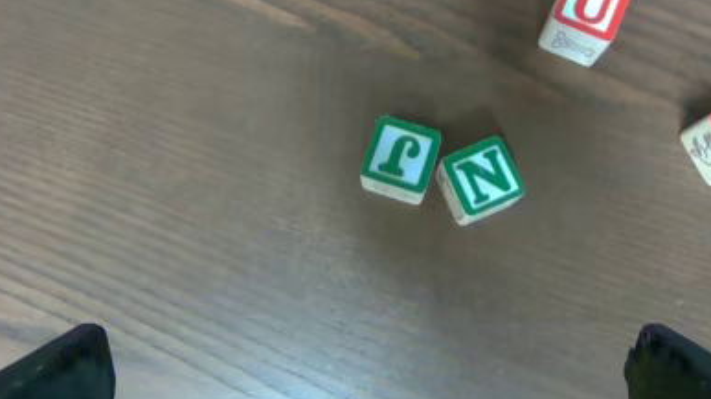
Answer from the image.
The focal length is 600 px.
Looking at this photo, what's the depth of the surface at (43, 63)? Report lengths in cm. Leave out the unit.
31.5
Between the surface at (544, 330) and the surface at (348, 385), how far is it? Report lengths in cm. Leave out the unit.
9.4
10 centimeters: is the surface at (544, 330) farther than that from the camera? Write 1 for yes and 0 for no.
1
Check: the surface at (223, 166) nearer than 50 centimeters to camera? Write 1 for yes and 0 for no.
1
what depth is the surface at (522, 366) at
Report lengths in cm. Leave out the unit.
27.7
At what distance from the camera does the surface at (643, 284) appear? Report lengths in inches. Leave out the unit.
11.0
